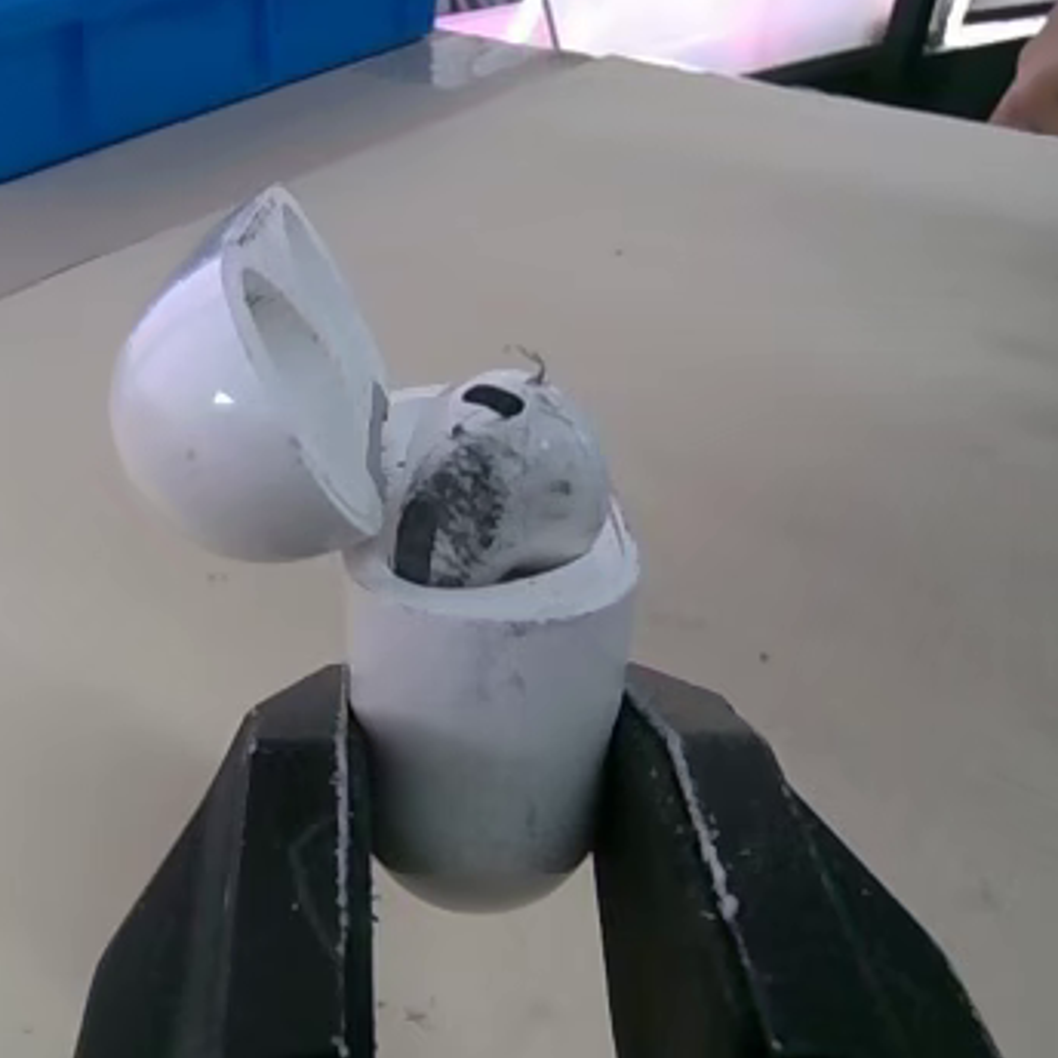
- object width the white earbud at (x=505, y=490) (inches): 0.6
